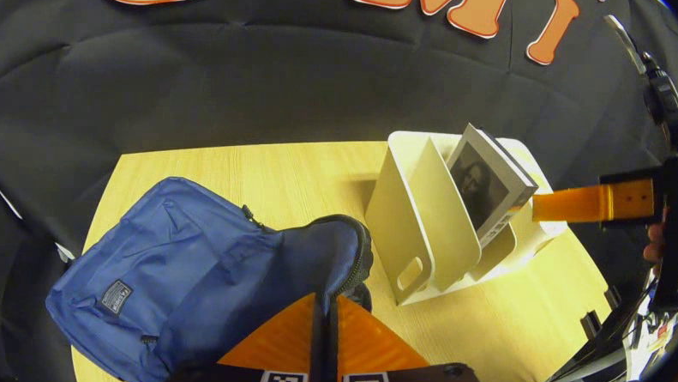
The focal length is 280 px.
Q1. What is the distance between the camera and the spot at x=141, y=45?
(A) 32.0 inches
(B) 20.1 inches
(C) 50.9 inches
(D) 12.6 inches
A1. D

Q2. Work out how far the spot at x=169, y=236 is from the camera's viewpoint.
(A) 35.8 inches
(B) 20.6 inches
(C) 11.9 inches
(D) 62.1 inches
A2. C

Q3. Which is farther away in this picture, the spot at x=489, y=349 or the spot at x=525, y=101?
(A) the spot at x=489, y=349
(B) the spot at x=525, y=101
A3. B

